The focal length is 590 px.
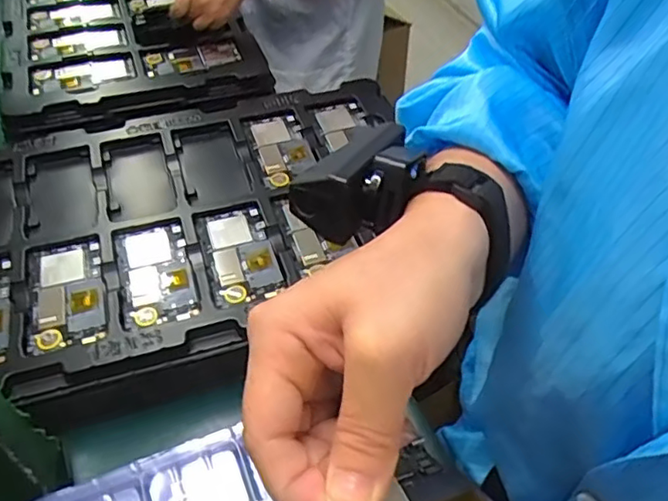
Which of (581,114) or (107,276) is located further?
(107,276)

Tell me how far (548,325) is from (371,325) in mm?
94

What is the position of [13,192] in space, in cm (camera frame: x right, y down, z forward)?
(-34.7, -6.2, 62.5)

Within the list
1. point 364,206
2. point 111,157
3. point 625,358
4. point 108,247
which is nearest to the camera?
point 625,358

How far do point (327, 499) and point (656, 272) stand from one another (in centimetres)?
12.6

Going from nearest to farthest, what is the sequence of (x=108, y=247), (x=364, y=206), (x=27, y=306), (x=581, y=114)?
(x=581, y=114), (x=364, y=206), (x=27, y=306), (x=108, y=247)

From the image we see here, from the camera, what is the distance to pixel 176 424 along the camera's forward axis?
0.571 metres

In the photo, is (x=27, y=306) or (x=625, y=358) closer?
(x=625, y=358)

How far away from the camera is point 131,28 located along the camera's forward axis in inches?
32.51

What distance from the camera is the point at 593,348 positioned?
0.221 m

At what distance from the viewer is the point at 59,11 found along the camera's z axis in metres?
0.850

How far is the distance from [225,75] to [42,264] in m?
0.343

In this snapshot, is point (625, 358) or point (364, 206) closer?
point (625, 358)

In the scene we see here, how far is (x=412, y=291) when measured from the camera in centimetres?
19.8

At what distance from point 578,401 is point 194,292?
0.393m

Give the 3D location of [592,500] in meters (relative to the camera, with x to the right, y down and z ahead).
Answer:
(0.107, 0.104, 0.260)

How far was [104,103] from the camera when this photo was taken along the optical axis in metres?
0.708

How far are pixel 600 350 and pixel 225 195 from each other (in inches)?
19.23

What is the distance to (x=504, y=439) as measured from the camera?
31.3cm

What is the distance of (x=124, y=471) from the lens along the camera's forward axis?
383 mm

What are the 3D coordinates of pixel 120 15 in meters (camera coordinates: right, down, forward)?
(-0.322, -0.355, 0.866)

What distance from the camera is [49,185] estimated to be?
657mm

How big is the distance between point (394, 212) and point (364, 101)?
1.798 feet
